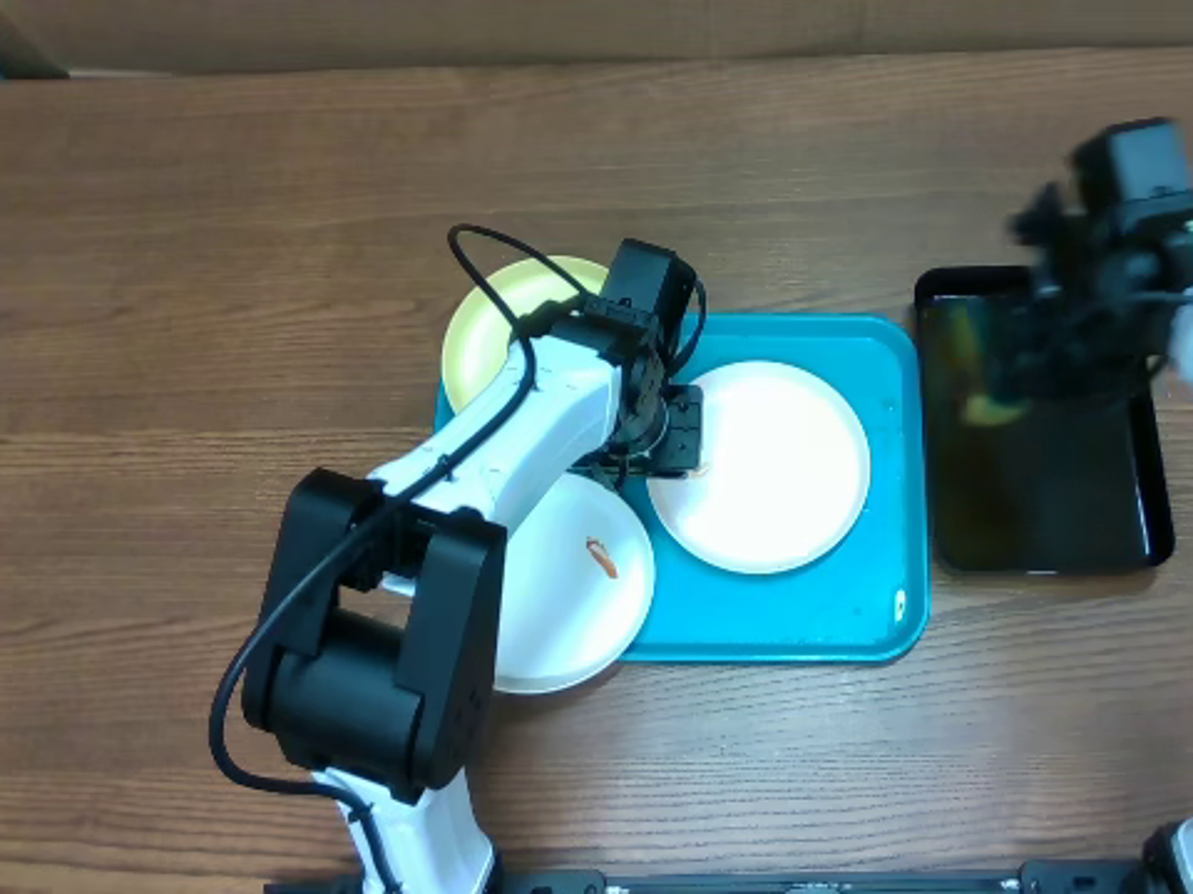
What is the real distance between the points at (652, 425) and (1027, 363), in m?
0.254
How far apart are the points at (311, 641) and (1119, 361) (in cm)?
48.5
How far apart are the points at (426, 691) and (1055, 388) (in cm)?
44.8
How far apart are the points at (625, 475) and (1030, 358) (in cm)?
30.2
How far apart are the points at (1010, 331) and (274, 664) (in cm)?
47.5
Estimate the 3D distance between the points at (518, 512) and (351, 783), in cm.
14.7
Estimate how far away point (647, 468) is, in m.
0.830
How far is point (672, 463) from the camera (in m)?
0.830
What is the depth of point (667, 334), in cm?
75.7
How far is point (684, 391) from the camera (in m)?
0.842
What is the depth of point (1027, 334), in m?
0.731
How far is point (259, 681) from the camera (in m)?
0.490
